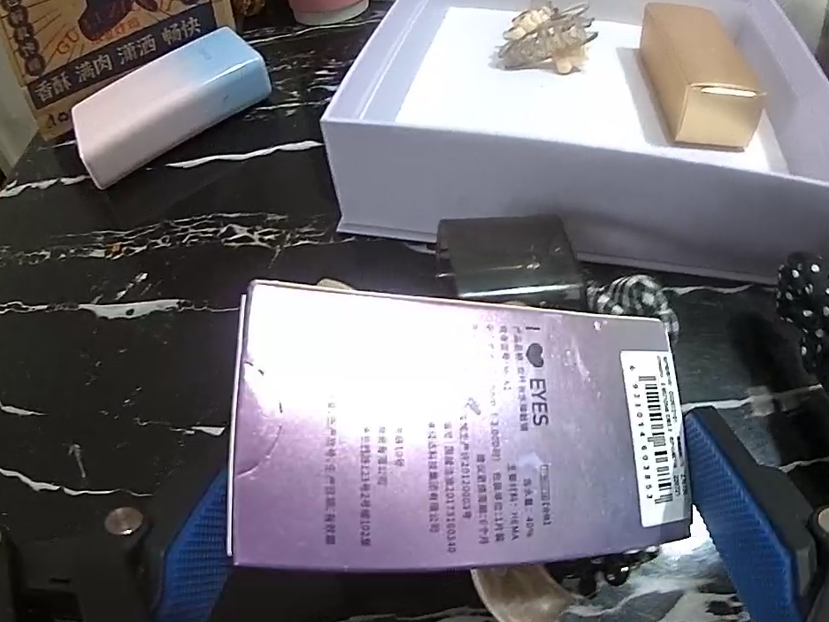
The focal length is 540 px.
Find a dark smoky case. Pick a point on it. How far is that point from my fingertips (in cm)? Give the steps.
Where the fingertips would meet: at (473, 399), depth ≈ 13.1 cm
Dark smoky case: at (509, 257), depth ≈ 17.7 cm
Forward = object depth - fingertip depth = 17.7 - 13.1 = 4.6 cm
Right of the fingertips ≈ 1.2 cm
Down from the fingertips ≈ -3.5 cm
Distance = sqrt(forward^2 + right^2 + down^2) = sqrt(4.6^2 + 1.2^2 + (-3.5)^2) = 5.9 cm
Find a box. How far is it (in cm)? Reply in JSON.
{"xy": [566, 191], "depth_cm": 19.5}
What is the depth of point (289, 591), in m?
0.139
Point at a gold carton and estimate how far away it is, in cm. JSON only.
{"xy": [703, 76], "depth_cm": 24.2}
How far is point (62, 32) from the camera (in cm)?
24.2
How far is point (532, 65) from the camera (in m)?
0.311
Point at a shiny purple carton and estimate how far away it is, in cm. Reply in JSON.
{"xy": [442, 421], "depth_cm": 9.2}
